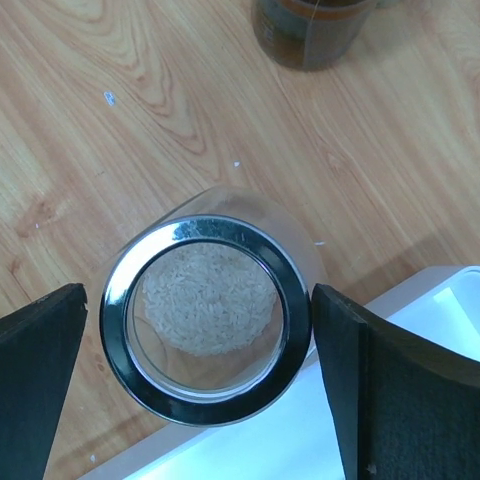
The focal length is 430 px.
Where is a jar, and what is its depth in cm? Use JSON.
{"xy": [304, 29], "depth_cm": 20.1}
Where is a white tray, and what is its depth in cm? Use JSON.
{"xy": [452, 305], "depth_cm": 23.6}
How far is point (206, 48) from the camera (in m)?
0.248
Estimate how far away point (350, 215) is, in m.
0.242
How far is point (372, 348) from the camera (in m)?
0.094
